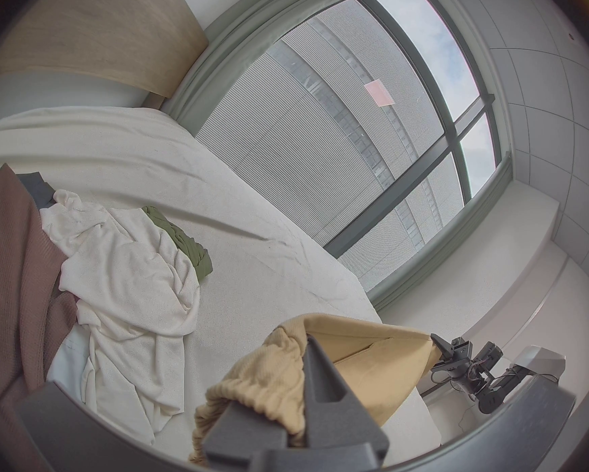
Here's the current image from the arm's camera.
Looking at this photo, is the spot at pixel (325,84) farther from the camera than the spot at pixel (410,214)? No.
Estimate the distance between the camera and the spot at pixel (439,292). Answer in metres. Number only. 1.50
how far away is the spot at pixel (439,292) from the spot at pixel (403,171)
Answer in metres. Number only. 1.32
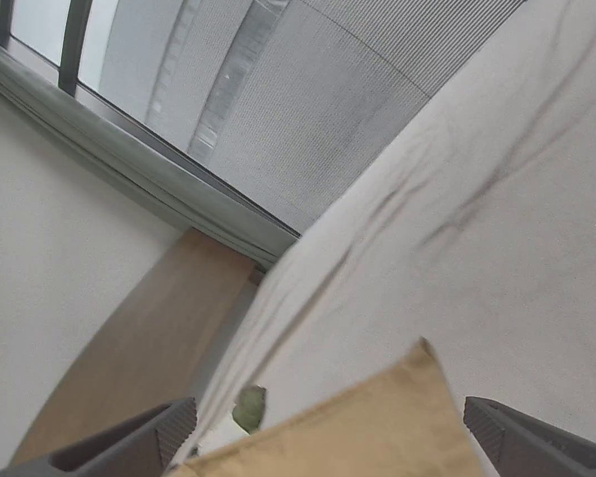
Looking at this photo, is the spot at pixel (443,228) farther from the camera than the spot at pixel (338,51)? No.
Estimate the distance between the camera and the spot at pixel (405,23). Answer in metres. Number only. 0.81
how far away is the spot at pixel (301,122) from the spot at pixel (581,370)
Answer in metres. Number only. 1.17
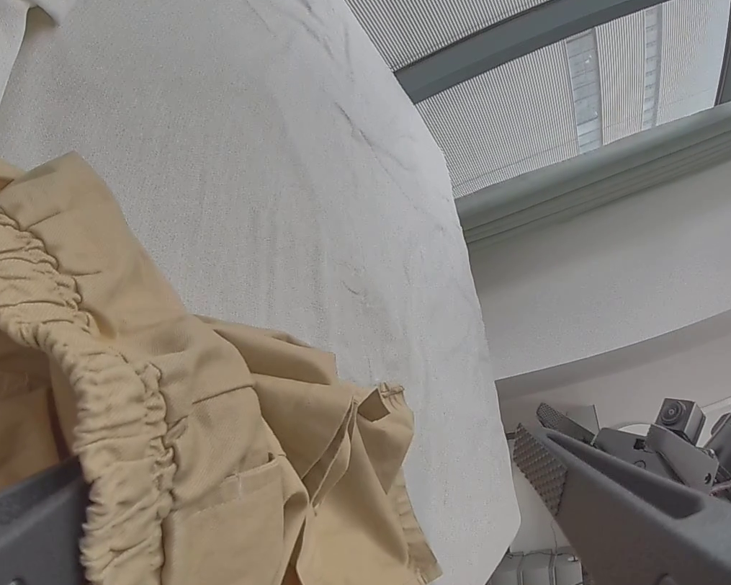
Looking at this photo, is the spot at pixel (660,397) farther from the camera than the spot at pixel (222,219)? Yes.
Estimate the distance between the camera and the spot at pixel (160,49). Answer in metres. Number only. 0.23
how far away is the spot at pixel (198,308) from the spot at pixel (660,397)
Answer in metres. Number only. 2.60
